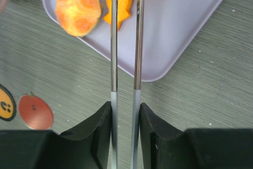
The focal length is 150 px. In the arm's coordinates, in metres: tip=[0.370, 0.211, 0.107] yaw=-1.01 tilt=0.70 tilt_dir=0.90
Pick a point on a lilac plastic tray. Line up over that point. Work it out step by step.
Lilac plastic tray: at (177, 42)
Going straight down, the gripper lands at: (141, 85)
Offset right in the image ~ 0.048 m
Offset up in the image ~ 0.063 m
Image right, in the arm's axes = (cos(yaw), sin(yaw)) = (cos(-1.01), sin(-1.01)) = (0.532, -0.847)
Image up, in the arm's axes = (-sin(yaw), cos(yaw)) = (0.847, 0.532)
Move = offset right * image right + offset up * image up = 0.048 * (0.532, -0.847) + 0.063 * (0.847, 0.532) = (0.079, -0.007) m
Target = tip + move = (0.370, 0.211) + (0.079, -0.007) = (0.449, 0.204) m
Distance to move = sqrt(0.079**2 + (-0.007)**2) = 0.079 m
Lined up before moving (within 0.02 m)? 0.079 >= 0.02, so no
